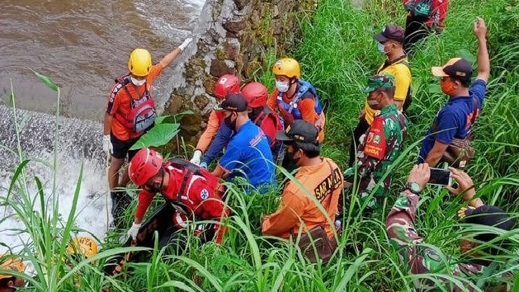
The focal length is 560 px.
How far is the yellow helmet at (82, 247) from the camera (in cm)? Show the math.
Edge pixels: (67, 246), (98, 251)
Real size ≈ 20.9 cm
Apparent size = √((98 - 67)² + (251 - 246)²) = 31 px
Distance from the camera = focal length × real size / apparent size = 560 × 20.9 / 31 = 377.5 cm
